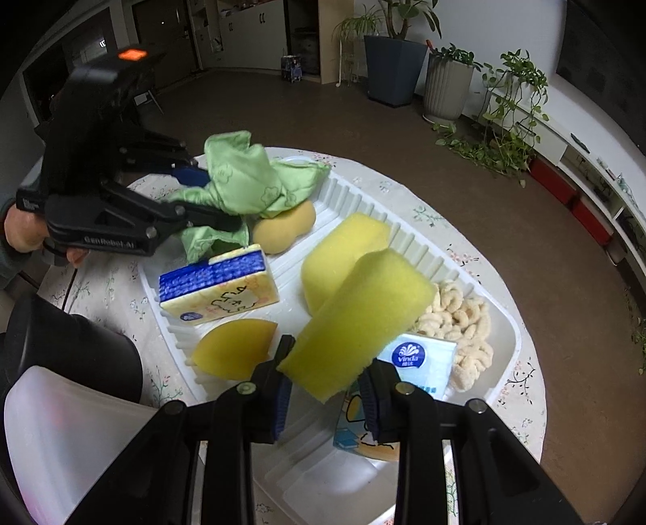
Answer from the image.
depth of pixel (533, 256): 75.9 centimeters.
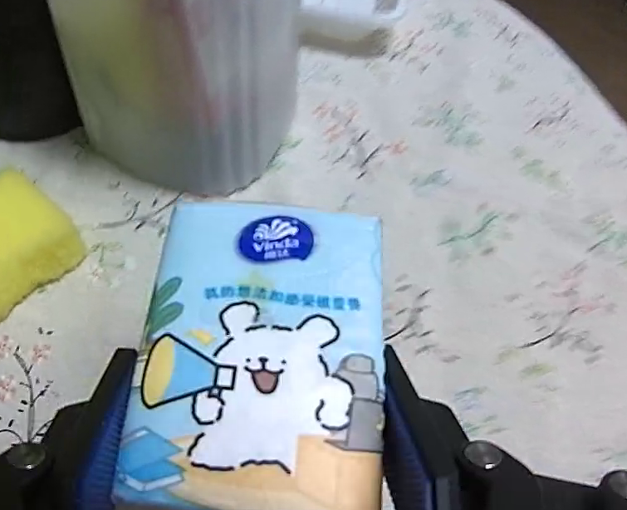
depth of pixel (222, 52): 17.9 centimeters.
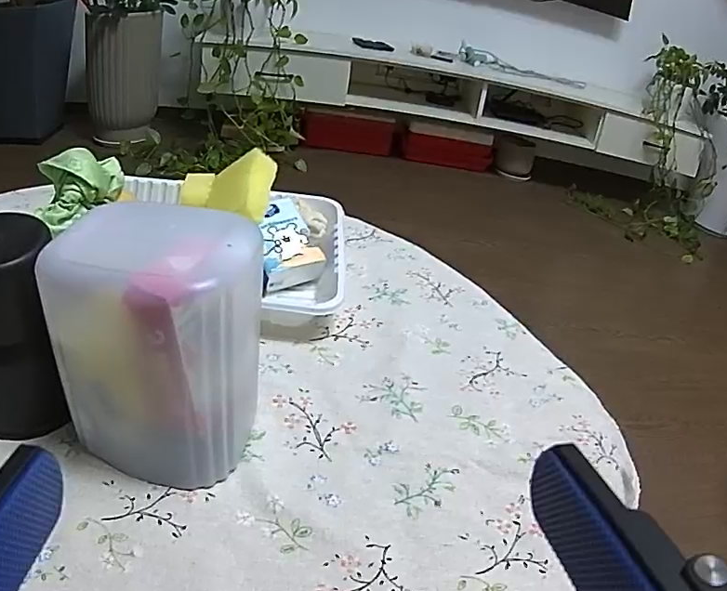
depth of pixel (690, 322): 151.7 centimeters.
